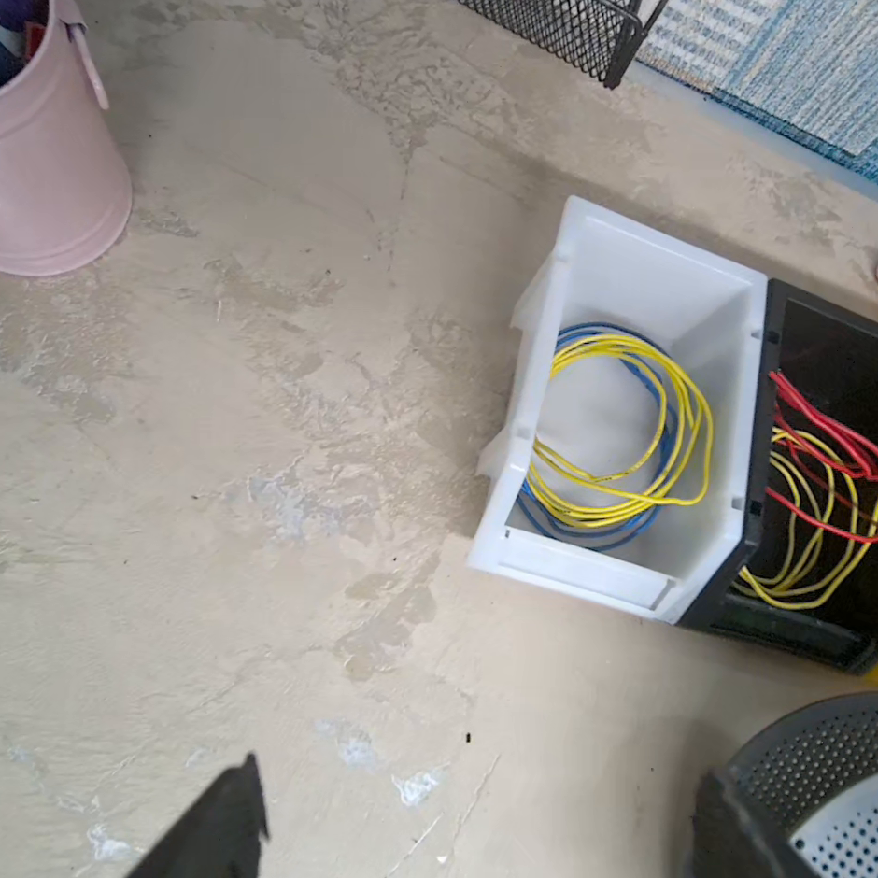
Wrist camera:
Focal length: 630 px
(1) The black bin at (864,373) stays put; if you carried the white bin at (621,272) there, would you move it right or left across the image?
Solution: right
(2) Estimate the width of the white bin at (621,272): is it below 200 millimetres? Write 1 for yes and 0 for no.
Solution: 1
